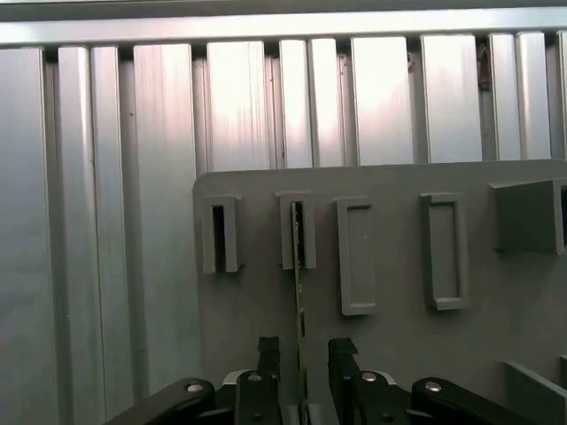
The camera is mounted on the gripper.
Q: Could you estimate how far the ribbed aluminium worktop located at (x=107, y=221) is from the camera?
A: 188 millimetres from the camera.
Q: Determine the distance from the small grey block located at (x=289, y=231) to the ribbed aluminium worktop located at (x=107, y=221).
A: Estimated: 100 millimetres.
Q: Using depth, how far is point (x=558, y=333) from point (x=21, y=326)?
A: Estimated: 288 millimetres.
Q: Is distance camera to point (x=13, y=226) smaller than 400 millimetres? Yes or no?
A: Yes.
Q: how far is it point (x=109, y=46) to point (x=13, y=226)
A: 110 millimetres
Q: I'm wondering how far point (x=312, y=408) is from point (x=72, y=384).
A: Looks like 129 millimetres.
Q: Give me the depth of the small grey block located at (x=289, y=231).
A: It's 166 millimetres away.
